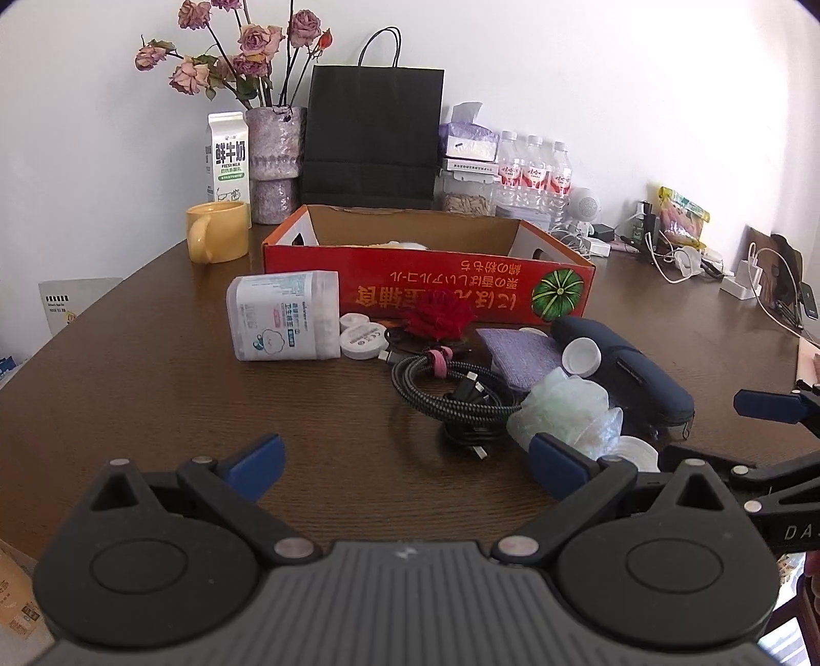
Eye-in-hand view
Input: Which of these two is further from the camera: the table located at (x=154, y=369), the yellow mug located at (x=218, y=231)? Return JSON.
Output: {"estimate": "yellow mug"}
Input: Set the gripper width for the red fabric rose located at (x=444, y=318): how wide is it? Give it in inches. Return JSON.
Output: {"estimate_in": 1.9}
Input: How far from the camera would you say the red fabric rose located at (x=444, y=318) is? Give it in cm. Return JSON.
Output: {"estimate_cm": 31.0}
